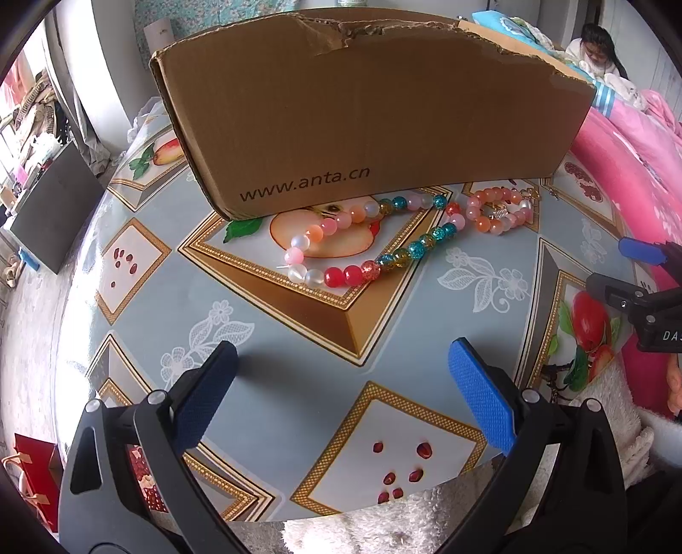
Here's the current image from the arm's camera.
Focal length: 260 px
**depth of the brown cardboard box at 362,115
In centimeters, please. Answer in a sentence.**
By my estimate, the brown cardboard box at 362,115 is 11.2 cm from the camera.

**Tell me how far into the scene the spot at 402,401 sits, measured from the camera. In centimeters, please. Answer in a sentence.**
The distance from the camera to the spot at 402,401 comes out to 10.3 cm.

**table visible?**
Yes

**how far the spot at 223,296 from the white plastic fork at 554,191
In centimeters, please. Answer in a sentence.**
I'd need a view that shows the white plastic fork, and this one doesn't.

